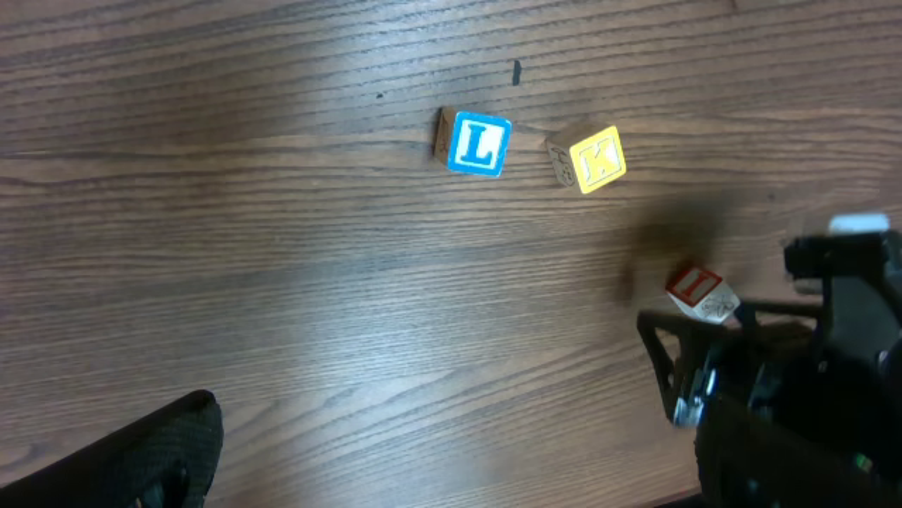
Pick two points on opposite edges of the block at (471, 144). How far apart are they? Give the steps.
Real size: about 2.9 cm
Edges: (466, 172), (477, 114)
Size in the image = sqrt((477 - 466)^2 + (172 - 114)^2) = 59 px
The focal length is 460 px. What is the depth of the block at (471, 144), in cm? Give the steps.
Distance from the camera = focal length * real size / size in the image = 460 * 2.9 / 59 = 22.6 cm
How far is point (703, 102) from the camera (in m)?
0.294
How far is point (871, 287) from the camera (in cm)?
21.8
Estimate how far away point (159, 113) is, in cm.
22.0
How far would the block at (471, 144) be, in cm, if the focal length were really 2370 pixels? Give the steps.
Distance from the camera = focal length * real size / size in the image = 2370 * 2.9 / 59 = 116.5 cm
